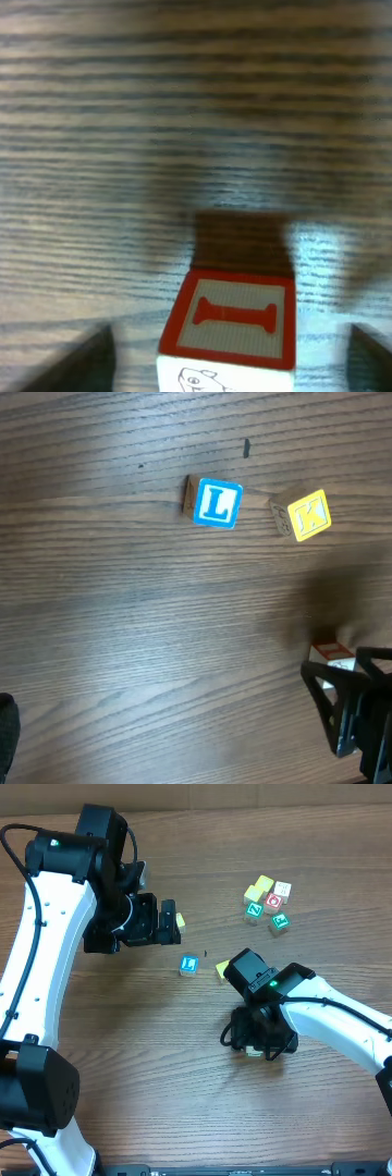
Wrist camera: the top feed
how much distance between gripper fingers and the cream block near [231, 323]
approx. 1.0 centimeters
